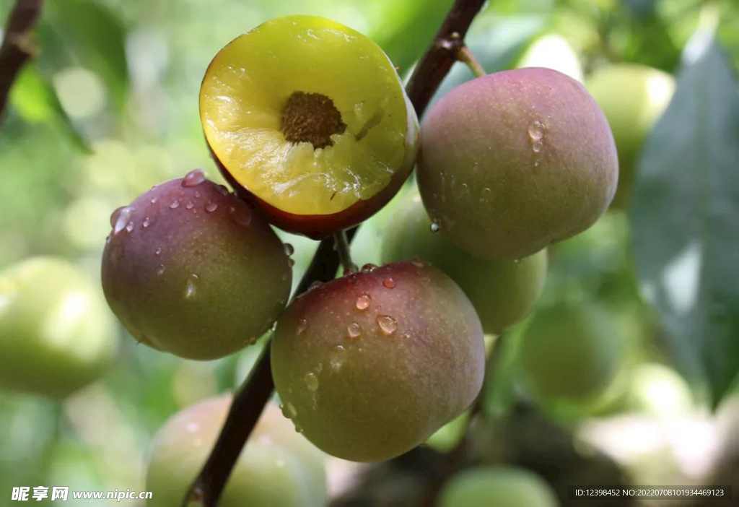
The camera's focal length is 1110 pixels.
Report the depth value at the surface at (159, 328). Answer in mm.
235
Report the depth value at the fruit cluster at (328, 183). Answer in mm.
230
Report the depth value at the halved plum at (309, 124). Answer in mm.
240
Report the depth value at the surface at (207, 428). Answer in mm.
299
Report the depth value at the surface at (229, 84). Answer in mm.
236
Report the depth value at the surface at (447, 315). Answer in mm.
234
